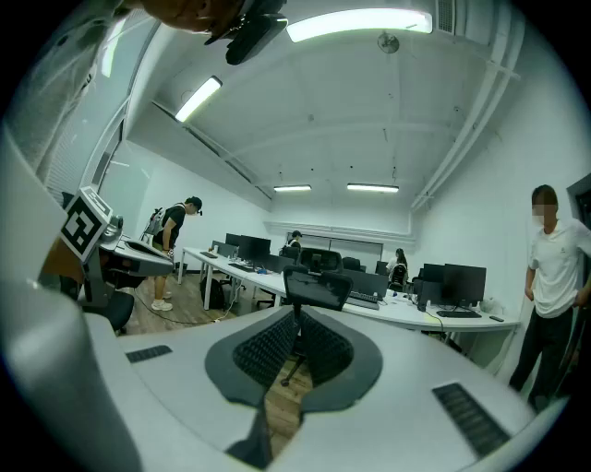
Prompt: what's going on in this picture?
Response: it's a fisheye view of an office with rows of desks and computer monitors, where a few people are standing or working around the room, seen past a dark gripper in the foreground.

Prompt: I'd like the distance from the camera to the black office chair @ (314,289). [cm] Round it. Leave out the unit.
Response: 98

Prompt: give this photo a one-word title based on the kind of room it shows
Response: office

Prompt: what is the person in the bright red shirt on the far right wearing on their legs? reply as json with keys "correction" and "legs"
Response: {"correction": "the shirt is white, not red", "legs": "dark pants"}

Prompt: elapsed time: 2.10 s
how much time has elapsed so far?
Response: 2.10 seconds

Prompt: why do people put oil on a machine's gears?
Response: oil cuts down friction so the gears run smoothly and wear out more slowly.

